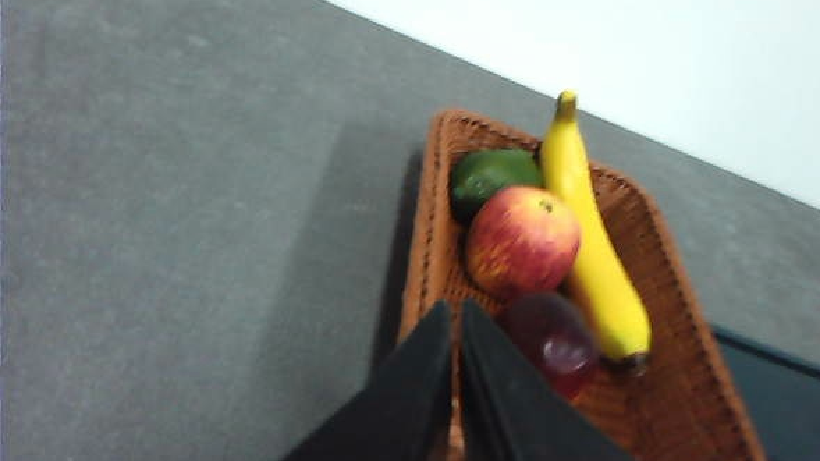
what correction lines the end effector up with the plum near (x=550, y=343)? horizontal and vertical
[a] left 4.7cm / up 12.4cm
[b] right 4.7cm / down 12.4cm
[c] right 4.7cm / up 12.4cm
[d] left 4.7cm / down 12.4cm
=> [b] right 4.7cm / down 12.4cm
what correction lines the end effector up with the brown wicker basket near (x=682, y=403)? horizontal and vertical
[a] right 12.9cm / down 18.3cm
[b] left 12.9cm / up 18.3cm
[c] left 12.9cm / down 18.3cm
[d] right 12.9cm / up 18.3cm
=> [a] right 12.9cm / down 18.3cm
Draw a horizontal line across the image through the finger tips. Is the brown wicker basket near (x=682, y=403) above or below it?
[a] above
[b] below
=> [b] below
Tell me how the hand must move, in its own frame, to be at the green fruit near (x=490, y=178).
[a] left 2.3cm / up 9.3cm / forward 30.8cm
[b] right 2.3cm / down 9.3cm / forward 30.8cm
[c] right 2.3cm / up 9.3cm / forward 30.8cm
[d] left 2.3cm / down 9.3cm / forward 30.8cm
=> [b] right 2.3cm / down 9.3cm / forward 30.8cm
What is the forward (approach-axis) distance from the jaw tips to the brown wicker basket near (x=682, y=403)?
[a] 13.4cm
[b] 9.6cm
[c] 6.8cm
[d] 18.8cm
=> [d] 18.8cm
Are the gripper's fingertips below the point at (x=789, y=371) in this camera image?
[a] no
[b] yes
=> [a] no
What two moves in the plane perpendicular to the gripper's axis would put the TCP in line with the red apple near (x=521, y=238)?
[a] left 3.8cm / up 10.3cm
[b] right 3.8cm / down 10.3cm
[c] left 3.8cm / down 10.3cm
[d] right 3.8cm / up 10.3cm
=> [b] right 3.8cm / down 10.3cm
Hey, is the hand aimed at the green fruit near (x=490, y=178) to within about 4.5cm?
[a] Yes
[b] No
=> [b] No
